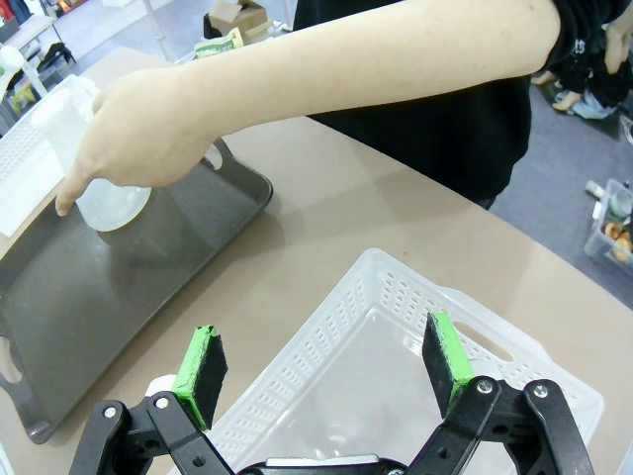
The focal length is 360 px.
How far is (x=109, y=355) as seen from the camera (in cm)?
32.6

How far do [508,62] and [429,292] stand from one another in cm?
18.6

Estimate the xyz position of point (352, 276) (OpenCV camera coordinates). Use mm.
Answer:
(23, 23, 261)

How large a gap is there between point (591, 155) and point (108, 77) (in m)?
2.137

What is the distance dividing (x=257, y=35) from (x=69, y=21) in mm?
3933

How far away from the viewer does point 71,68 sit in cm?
250.7

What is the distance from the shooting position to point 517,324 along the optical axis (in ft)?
0.976

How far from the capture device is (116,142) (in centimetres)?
21.9

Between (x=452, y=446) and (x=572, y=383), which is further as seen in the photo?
(x=572, y=383)

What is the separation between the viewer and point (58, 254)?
405mm

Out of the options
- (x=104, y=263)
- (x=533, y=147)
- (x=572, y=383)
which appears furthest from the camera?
(x=533, y=147)

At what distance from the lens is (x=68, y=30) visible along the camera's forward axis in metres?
3.125

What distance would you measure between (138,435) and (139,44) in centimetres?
333.7

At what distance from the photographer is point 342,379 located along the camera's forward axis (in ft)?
0.963

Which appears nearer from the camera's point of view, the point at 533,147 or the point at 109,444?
the point at 109,444

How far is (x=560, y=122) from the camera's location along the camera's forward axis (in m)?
1.657

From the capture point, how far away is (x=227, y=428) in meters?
0.224

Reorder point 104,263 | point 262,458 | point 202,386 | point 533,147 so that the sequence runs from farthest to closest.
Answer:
1. point 533,147
2. point 104,263
3. point 262,458
4. point 202,386

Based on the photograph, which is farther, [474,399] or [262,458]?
[262,458]

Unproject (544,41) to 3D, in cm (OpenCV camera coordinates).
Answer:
(17.5, -16.0, 21.0)

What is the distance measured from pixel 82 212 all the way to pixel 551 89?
245.6 cm

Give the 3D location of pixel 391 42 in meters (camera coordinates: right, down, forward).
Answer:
(0.045, -0.131, 0.205)

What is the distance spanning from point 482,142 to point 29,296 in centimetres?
63.6
